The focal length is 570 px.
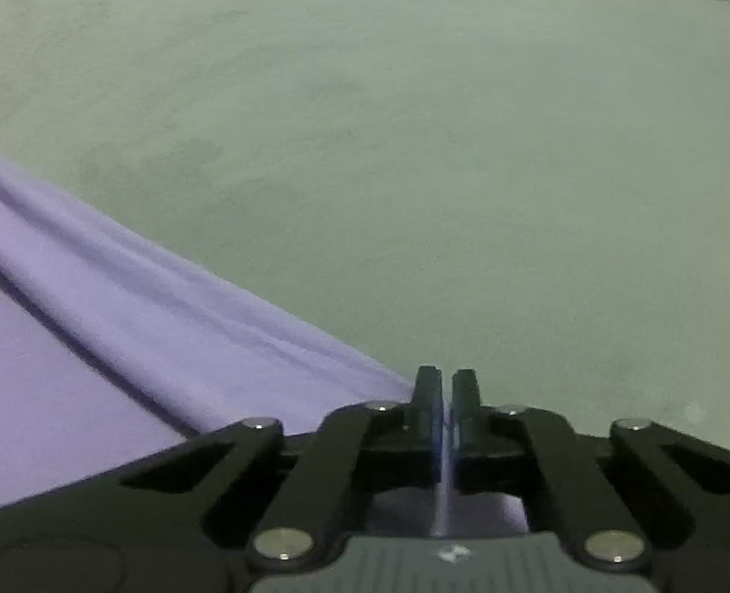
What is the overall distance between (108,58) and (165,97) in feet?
0.256

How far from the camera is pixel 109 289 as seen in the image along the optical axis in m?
0.159

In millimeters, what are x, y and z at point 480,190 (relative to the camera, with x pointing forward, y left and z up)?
(233, -49, 45)

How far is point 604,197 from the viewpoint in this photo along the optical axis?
24.0 cm

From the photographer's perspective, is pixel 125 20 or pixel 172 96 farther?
pixel 125 20

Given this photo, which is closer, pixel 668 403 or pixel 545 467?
pixel 545 467

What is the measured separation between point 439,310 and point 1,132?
9.27 inches

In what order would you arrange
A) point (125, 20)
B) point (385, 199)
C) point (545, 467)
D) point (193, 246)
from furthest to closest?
point (125, 20)
point (385, 199)
point (193, 246)
point (545, 467)

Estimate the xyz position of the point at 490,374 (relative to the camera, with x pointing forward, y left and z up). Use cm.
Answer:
(16.4, -3.7, -2.4)

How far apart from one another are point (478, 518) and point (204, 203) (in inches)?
6.01

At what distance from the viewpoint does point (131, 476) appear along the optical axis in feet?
0.245

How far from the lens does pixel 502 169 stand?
24.7 centimetres

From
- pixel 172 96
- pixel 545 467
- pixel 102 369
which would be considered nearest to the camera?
pixel 545 467

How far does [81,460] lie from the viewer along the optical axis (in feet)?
0.425

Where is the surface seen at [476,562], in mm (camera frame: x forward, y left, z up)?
(57, -11, -30)

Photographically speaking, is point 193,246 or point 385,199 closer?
point 193,246

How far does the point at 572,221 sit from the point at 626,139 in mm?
108

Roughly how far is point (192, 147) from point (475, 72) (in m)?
0.190

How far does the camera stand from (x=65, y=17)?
359mm

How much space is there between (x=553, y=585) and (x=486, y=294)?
0.466 feet

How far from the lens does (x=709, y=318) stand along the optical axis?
18.6cm

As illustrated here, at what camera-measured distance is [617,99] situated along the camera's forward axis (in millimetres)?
330

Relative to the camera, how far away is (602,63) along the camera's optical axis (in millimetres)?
383
